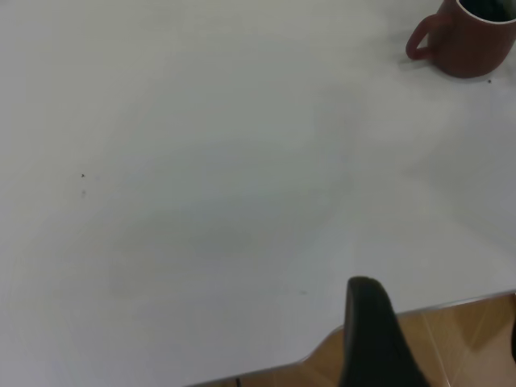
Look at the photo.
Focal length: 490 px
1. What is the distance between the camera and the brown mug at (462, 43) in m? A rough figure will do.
0.55
